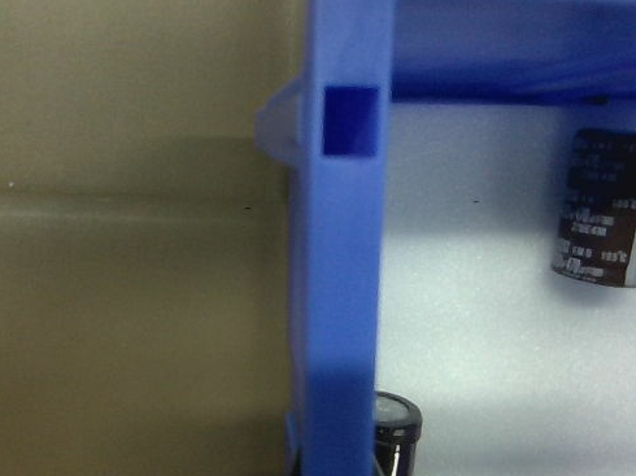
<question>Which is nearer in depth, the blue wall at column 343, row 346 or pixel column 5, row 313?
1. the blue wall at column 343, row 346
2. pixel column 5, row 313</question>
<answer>1.</answer>
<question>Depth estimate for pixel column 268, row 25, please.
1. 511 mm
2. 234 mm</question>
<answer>2.</answer>
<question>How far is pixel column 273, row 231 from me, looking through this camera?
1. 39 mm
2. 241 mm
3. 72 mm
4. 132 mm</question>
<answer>2.</answer>
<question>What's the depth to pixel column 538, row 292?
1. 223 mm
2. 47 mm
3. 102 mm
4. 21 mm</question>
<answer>1.</answer>
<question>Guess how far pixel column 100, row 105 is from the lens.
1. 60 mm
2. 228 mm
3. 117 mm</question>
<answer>2.</answer>
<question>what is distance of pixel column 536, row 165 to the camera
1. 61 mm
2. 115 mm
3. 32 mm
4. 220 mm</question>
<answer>4.</answer>
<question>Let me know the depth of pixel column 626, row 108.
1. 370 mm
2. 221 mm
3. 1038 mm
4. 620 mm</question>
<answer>2.</answer>
